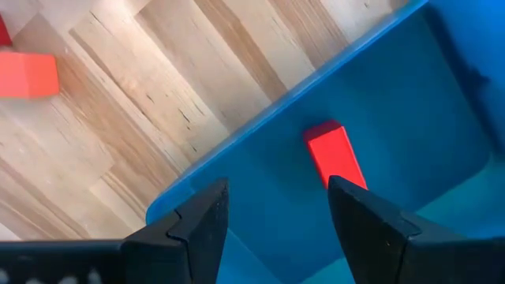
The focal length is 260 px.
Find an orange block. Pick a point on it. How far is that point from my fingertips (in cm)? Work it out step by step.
Where the fingertips would meet: at (282, 186), depth: about 10.9 cm
Orange block: at (28, 74), depth: about 17.4 cm
Forward = object depth - fingertip depth = 17.4 - 10.9 = 6.5 cm
Right of the fingertips: about -16.8 cm
Down from the fingertips: about -6.6 cm
Straight-line distance = sqrt(forward^2 + right^2 + down^2) = sqrt(6.5^2 + (-16.8)^2 + (-6.6)^2) = 19.2 cm
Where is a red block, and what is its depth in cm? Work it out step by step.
Pixel: (327, 139)
Edge pixels: (317, 167), (352, 153)
Apparent span = sqrt((352 - 317)^2 + (167 - 153)^2) = 38 px
Real span: about 2.9 cm
Distance = focal length * real span / apparent span = 260 * 2.9 / 38 = 19.8 cm
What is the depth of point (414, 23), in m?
0.20
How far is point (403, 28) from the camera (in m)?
0.20
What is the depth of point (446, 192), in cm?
24.1
